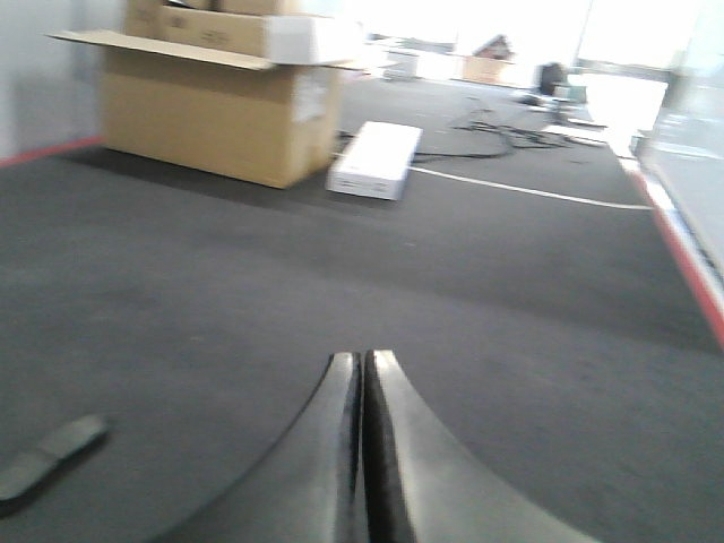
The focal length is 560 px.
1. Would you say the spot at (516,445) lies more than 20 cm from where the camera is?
yes
